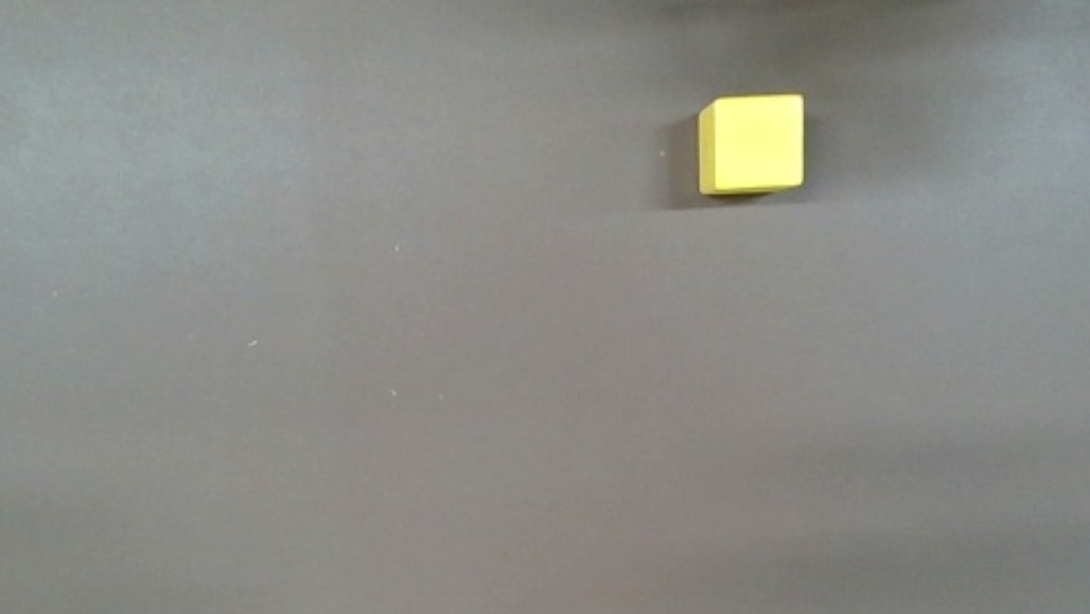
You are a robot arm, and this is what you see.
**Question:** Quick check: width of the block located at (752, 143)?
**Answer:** around 5.9 cm

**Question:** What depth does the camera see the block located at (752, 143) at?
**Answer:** around 48.6 cm

